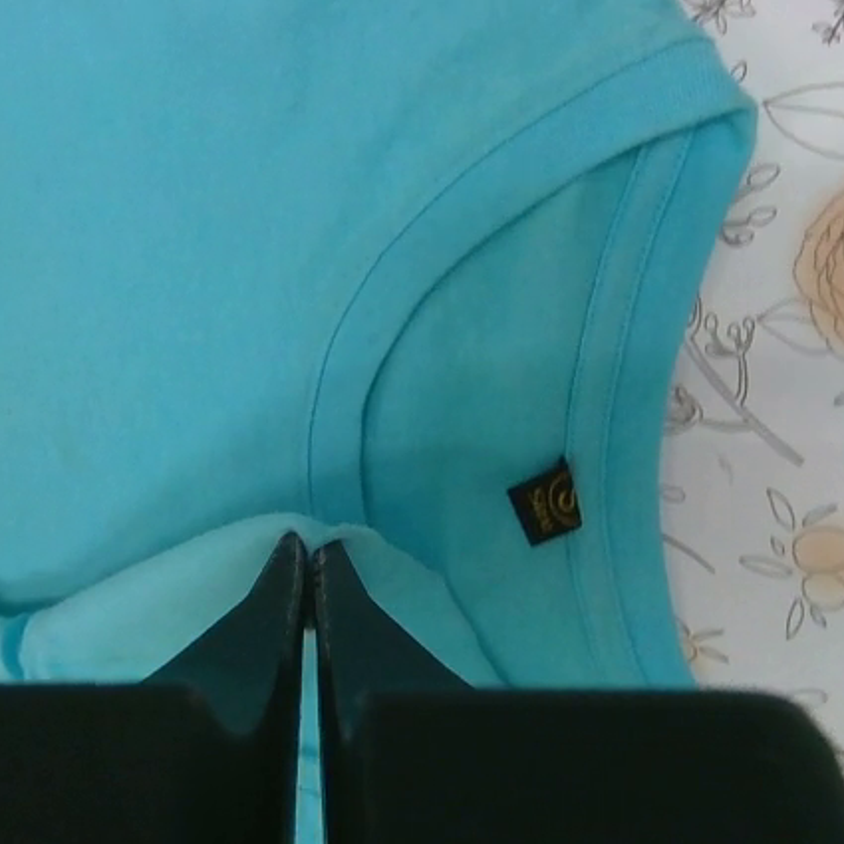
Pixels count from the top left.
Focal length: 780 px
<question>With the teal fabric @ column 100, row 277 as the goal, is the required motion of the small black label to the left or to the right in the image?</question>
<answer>left</answer>
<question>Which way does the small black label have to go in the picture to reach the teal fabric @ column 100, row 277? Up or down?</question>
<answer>up</answer>
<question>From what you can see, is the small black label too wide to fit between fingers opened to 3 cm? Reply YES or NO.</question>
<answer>NO</answer>
